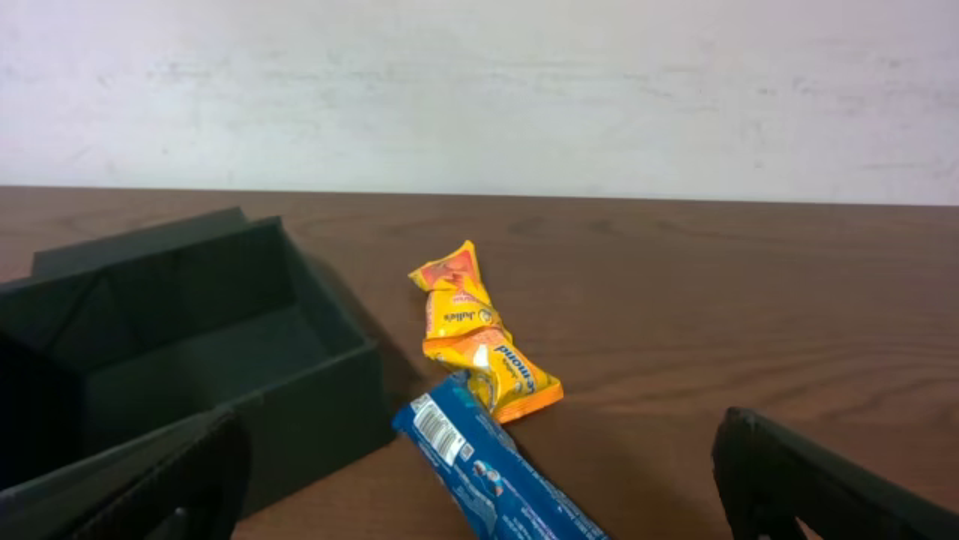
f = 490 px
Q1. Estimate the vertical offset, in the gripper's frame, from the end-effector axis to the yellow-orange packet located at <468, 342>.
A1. 4.2 inches down

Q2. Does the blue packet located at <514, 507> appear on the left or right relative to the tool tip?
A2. right

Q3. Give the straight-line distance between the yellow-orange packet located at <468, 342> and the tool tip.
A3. about 8.9 inches

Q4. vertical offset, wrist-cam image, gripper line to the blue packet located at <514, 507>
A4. 4.6 inches down

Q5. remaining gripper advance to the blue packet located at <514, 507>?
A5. about 3.2 inches

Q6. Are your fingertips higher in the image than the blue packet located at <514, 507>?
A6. yes

